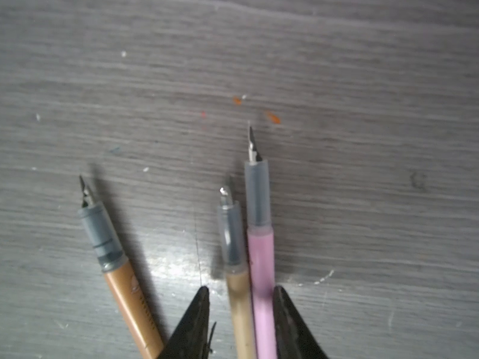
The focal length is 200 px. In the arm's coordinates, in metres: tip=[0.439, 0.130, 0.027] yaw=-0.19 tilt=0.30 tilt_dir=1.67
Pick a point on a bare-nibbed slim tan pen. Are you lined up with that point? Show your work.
Bare-nibbed slim tan pen: pixel (241, 310)
Spot straight below the gripper: (241, 294)
Gap right in the picture ≈ 0.000 m
Gap up in the picture ≈ -0.008 m
Picture right, in the arm's axes = (cos(yaw), sin(yaw)) = (cos(-0.19), sin(-0.19)) = (0.982, -0.189)
Picture up, in the arm's axes = (-sin(yaw), cos(yaw)) = (0.189, 0.982)
Move = gap right * picture right + gap up * picture up = 0.000 * (0.982, -0.189) + (-0.008) * (0.189, 0.982) = (-0.002, -0.008) m
Target = tip + move = (0.439, 0.130) + (-0.002, -0.008) = (0.437, 0.122) m
Distance to move = sqrt((-0.002)^2 + (-0.008)^2) = 0.008 m
Lined up (within 0.02 m)? 0.008 < 0.02, so yes
